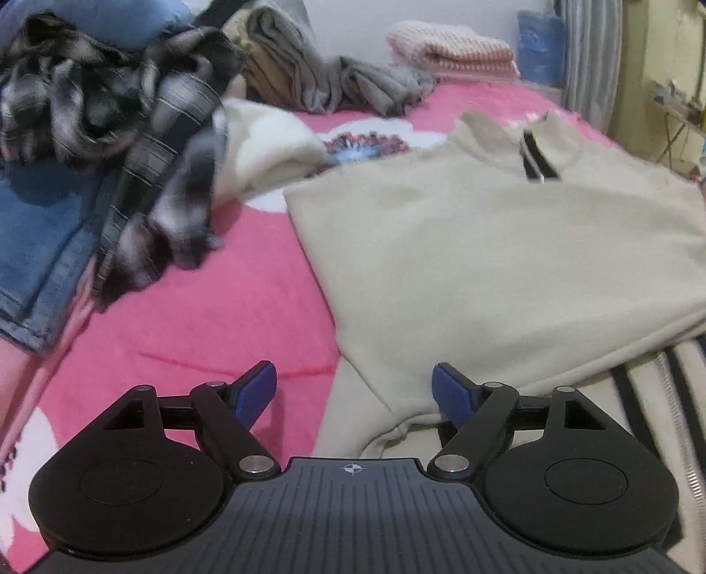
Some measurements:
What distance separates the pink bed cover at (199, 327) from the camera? about 19.6 centimetres
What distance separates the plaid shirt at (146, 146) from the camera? about 20.8 centimetres
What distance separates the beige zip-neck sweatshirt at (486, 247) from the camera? about 21.0 centimetres
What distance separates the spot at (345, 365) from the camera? about 16.1 centimetres
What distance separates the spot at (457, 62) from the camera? about 52.7 centimetres
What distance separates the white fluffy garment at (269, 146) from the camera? about 28.8 centimetres
